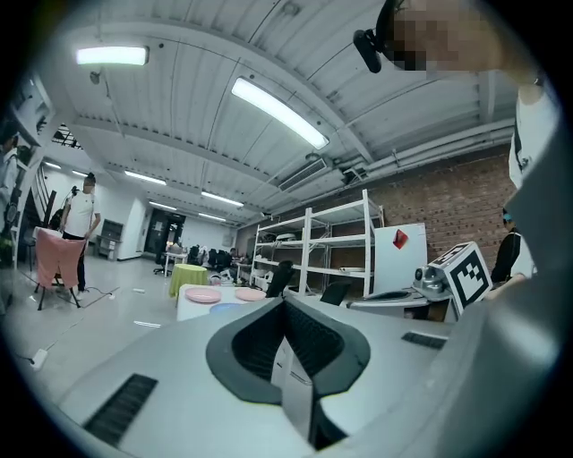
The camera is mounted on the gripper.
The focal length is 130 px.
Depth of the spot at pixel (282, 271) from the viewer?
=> 6 feet
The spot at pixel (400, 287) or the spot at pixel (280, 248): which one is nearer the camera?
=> the spot at pixel (400, 287)
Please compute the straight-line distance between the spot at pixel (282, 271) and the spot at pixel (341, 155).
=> 7 feet
